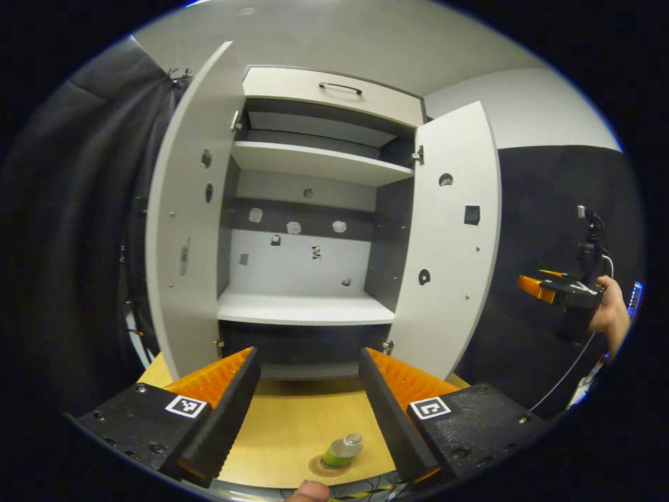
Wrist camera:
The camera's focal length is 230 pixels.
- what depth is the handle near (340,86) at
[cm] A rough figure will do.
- The handle near (340,86) has a depth from the camera of 42 centimeters.
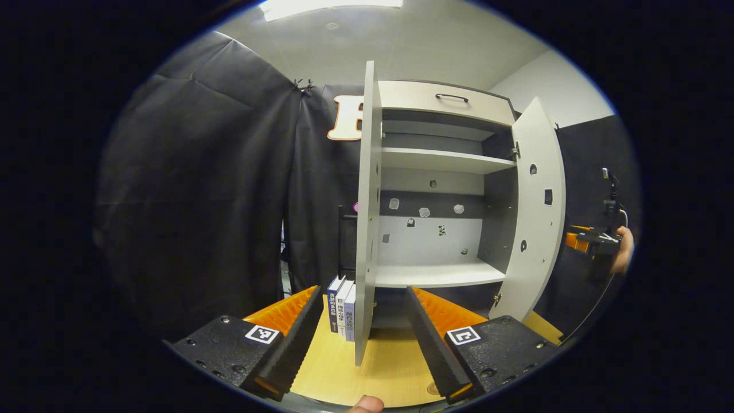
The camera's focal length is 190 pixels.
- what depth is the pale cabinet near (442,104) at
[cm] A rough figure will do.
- The pale cabinet near (442,104) has a depth from the camera of 44 centimeters.
